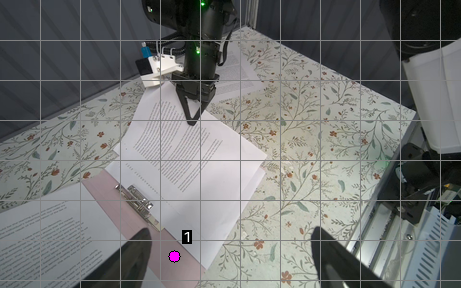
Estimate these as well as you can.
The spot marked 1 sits 25.8 centimeters from the gripper's fingertips.
